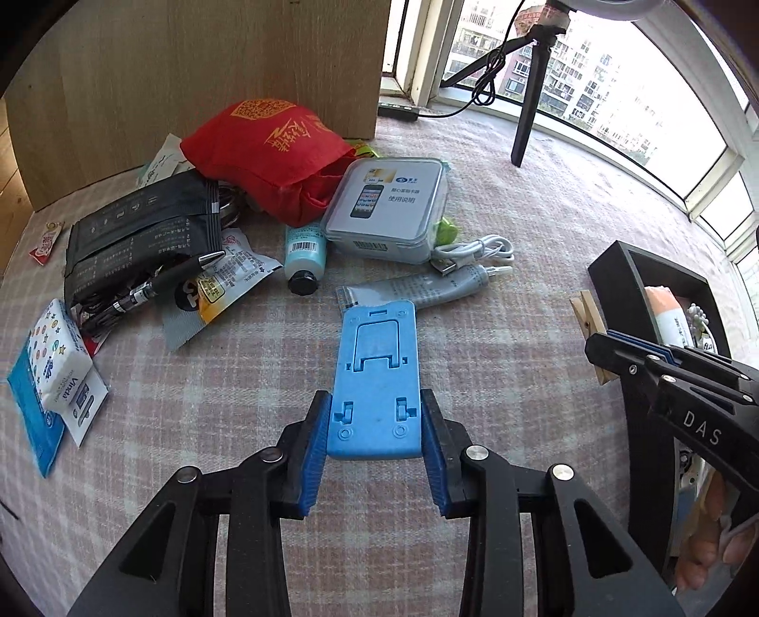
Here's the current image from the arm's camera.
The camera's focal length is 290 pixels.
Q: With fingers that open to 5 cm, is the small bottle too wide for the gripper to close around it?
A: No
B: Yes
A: A: No
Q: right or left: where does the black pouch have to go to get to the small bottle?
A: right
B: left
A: A: right
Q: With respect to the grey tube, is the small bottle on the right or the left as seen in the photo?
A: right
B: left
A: B: left
